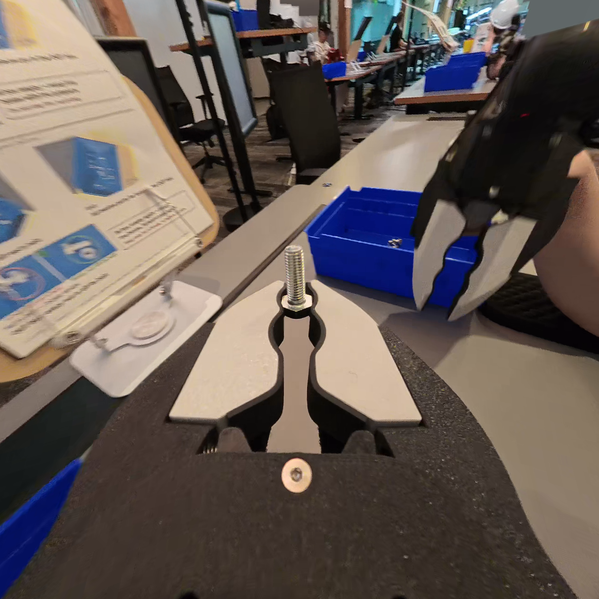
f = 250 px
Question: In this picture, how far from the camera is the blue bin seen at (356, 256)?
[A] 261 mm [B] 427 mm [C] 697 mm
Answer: [B]

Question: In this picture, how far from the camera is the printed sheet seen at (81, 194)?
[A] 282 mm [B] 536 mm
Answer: [A]

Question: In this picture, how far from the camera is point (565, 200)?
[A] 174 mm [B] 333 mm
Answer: [A]

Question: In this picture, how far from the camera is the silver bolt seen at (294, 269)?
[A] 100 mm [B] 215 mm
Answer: [A]

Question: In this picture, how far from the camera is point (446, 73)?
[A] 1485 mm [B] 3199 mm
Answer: [A]

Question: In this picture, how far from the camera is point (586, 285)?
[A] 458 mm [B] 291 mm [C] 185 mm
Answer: [B]

